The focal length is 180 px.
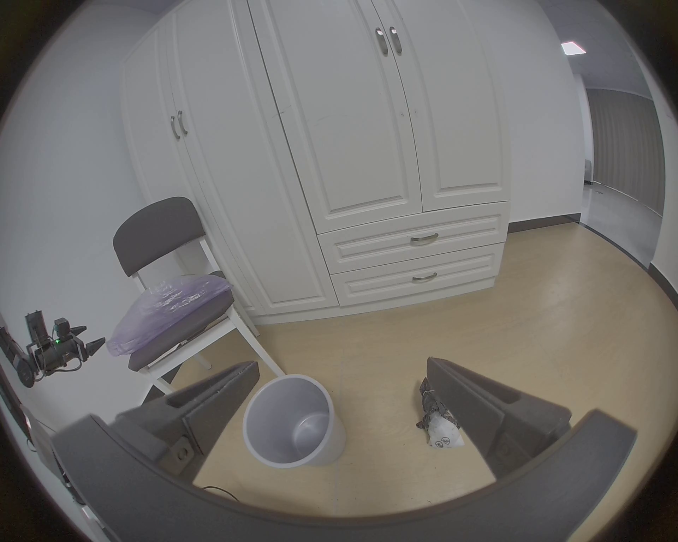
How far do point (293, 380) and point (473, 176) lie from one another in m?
0.87

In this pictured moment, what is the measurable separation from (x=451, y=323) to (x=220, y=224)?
106.0cm

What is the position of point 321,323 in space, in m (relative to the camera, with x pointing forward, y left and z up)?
(0.915, 0.087, -0.265)

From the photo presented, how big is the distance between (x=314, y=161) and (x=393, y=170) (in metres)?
0.26

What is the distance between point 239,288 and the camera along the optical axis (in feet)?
2.77

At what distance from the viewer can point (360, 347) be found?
2.412 ft

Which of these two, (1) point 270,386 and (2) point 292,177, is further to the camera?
(2) point 292,177

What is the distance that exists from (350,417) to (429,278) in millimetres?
623

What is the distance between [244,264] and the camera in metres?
0.77

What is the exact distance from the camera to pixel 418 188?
0.57m

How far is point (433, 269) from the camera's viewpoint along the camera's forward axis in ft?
2.38

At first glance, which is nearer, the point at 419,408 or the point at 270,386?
the point at 270,386

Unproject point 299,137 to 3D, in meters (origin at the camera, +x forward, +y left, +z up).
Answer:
(0.499, 0.124, 0.429)

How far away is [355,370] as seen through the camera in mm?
646

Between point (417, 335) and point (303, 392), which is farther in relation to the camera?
point (417, 335)

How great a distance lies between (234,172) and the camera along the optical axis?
0.56 meters

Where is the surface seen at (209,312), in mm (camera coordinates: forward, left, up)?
(420, 343, -109)

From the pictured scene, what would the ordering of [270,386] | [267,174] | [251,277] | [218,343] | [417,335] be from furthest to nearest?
1. [218,343]
2. [251,277]
3. [417,335]
4. [267,174]
5. [270,386]

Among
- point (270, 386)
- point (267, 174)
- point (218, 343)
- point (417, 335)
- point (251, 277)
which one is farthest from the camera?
point (218, 343)

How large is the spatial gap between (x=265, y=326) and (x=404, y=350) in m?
0.76

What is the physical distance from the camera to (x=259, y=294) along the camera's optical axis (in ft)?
2.82

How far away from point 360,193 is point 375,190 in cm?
5.3

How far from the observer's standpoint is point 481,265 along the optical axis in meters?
0.70
